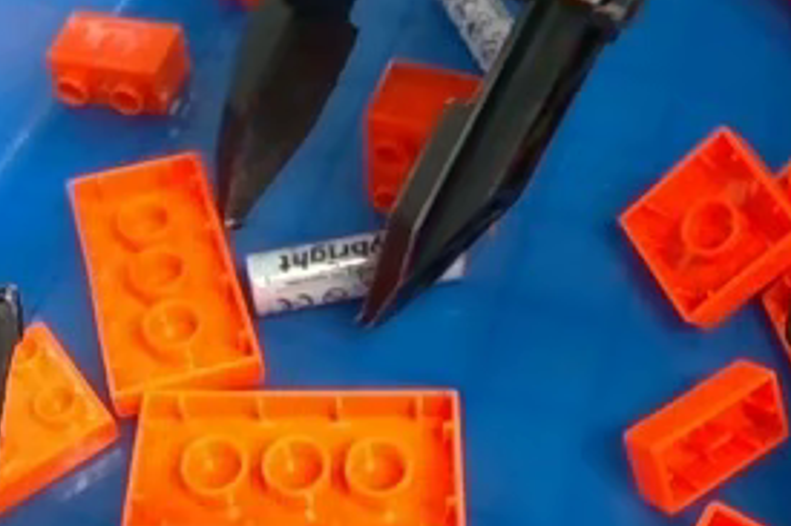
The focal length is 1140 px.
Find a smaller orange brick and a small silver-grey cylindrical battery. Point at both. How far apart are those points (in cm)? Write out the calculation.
Smaller orange brick: pixel (729, 418), depth ~ 20.8 cm
Small silver-grey cylindrical battery: pixel (309, 274), depth ~ 23.5 cm
Offset in the image plane ~ 8.1 cm
Depth offset = 23.5 - 20.8 = 2.7 cm
Distance = sqrt(offset in the image plane**2 + depth offset**2) = sqrt(8.1**2 + 2.7**2) = 8.5 cm
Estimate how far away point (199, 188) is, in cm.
24.9
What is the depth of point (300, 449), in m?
0.210
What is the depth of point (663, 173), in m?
0.256
